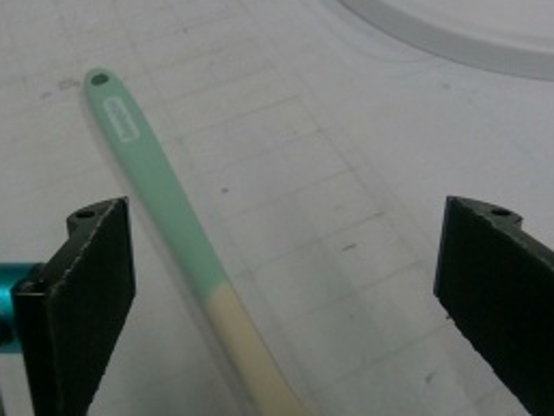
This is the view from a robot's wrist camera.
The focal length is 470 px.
Query: The mint-green handle at (151, 173) — depth? (in cm)
Result: 15.7
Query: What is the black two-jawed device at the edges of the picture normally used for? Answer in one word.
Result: Gripping
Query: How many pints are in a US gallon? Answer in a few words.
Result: Eight pints
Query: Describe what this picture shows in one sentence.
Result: A utensil with a mint-green and cream handle lies on a white surface marked with faint grid lines, between two black gripper jaws, with part of a white rounded object at the top right.
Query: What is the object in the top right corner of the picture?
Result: It is a white object with a curved rim, only partly in view, possibly a plate or a lid.
Query: From this vantage point, how far off is the surface at (3, 311)? (in cm)
Result: 6.7
Query: Less than 9 cm from the camera: is that where the surface at (333, 236) is?
Result: No.
